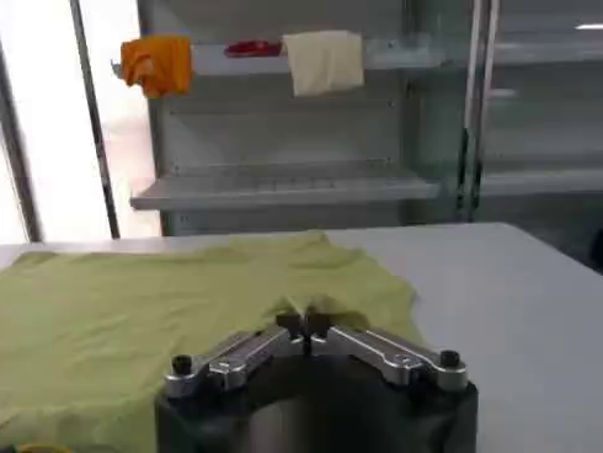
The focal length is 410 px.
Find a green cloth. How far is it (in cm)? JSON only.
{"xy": [32, 363], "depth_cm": 34.8}
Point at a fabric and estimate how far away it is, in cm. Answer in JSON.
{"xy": [325, 52], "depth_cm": 107.6}
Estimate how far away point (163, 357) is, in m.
0.35
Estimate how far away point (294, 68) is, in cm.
108.3
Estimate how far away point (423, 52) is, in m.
1.10
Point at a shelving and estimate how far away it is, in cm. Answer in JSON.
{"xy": [212, 187], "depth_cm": 125.7}
